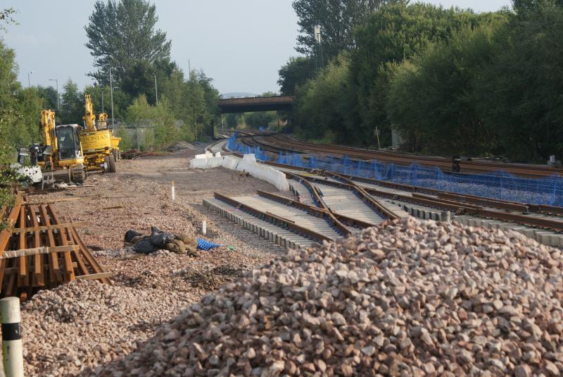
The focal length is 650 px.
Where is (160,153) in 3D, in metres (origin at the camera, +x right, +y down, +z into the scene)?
(-11.15, -3.25, 60.34)

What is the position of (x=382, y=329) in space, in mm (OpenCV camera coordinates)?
(833, 1161, 5391)

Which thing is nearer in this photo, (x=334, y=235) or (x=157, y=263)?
(x=157, y=263)

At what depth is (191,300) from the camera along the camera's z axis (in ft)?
32.2

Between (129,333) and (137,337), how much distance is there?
0.32 m

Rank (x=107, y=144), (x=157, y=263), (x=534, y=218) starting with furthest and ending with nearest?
(x=107, y=144)
(x=534, y=218)
(x=157, y=263)

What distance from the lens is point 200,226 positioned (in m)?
18.5

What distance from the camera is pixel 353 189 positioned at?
2423cm

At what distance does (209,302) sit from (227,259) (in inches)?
276

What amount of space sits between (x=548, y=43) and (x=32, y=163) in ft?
84.3

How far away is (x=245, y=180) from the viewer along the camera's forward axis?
106ft

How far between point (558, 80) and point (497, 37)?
9716 millimetres

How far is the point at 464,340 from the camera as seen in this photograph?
211 inches

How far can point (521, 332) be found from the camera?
5484 mm

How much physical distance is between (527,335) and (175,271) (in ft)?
25.1

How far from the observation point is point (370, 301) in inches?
225

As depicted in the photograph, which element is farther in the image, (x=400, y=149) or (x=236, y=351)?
(x=400, y=149)

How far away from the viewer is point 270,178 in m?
29.9

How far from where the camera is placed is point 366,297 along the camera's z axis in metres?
5.70

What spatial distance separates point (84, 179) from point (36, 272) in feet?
76.1

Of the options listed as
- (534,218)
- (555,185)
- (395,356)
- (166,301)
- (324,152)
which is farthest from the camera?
(324,152)

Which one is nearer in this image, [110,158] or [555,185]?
[555,185]

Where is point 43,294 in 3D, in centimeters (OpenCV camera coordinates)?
(-352, 156, 966)
